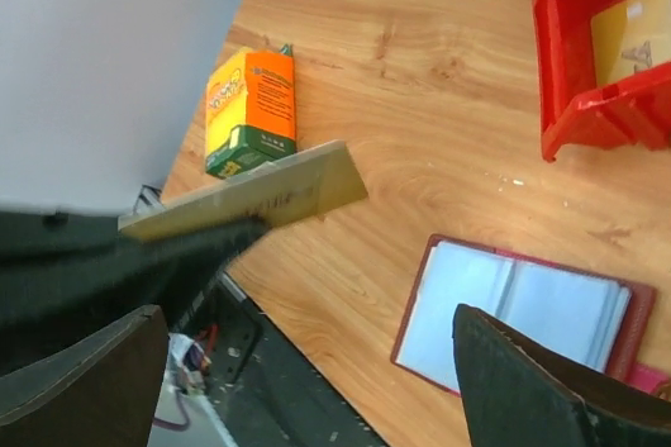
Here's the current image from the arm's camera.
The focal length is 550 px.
[INFO] fingertip approach offset of the tan credit card seen at (x=304, y=185) (cm): 6.1
[INFO] finger-to-green-and-orange small box seen at (x=252, y=84) gap (cm): 44.6
[INFO] the tan credit card seen at (x=304, y=185) sideways distance from gripper (cm; positive means right): 0.4
